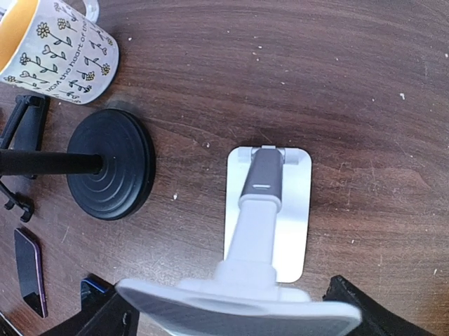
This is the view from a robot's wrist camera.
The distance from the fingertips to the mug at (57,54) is twenty-one centimetres.
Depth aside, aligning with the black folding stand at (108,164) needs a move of eleven centimetres left and one centimetre up.
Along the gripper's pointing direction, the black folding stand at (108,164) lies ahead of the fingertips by twelve centimetres.
